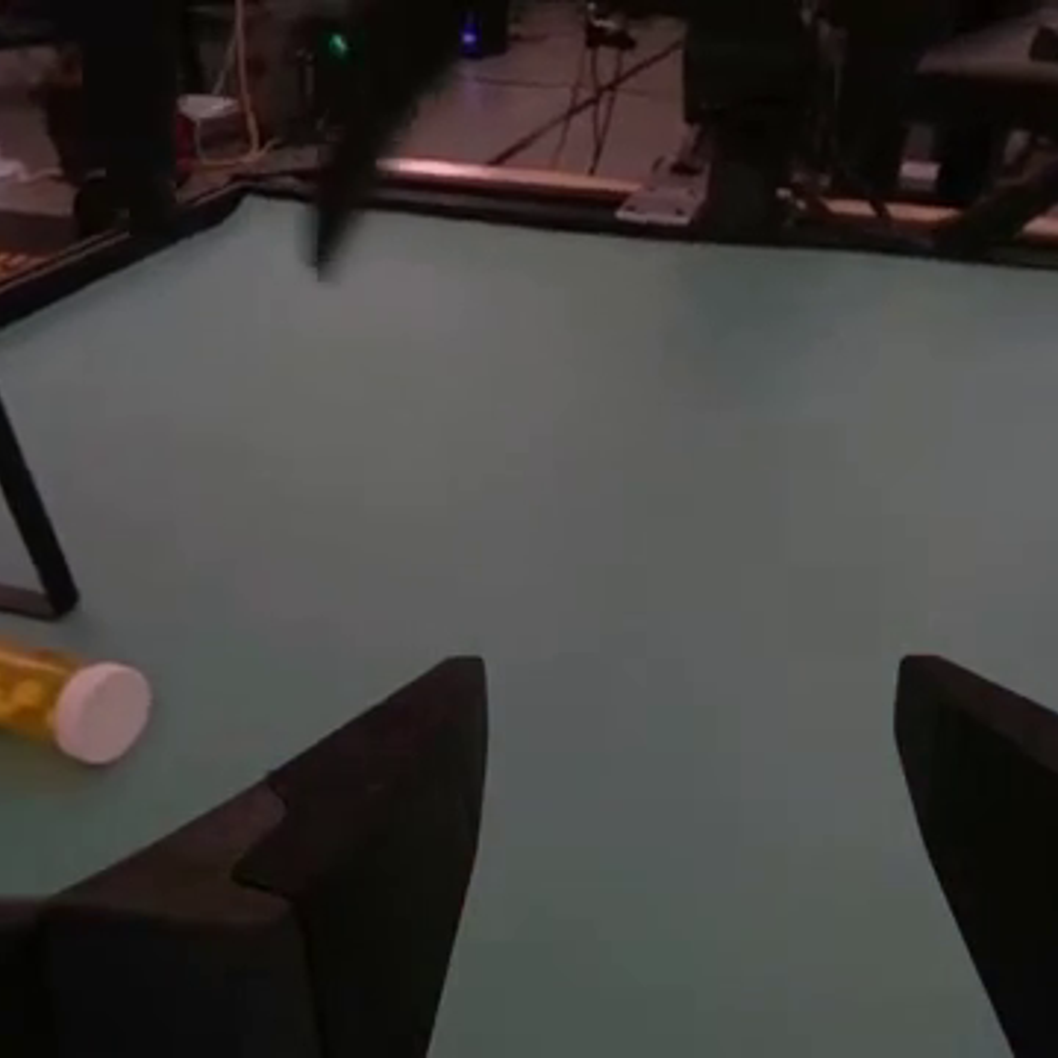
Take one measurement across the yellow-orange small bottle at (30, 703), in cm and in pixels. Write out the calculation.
Physical size ~ 2.3 cm
Edge pixels: (23, 734), (43, 651)
Size in the image = sqrt((43 - 23)**2 + (734 - 651)**2) = 85 px
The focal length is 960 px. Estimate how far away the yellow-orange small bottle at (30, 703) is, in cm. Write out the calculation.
Distance = focal length * physical size / size in the image = 960 * 2.3 / 85 = 26.0 cm
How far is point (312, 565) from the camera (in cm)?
33.7
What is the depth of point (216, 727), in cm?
27.3
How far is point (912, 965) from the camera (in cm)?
21.5
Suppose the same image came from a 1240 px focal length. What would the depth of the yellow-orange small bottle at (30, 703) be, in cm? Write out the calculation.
Distance = focal length * physical size / size in the image = 1240 * 2.3 / 85 = 33.6 cm
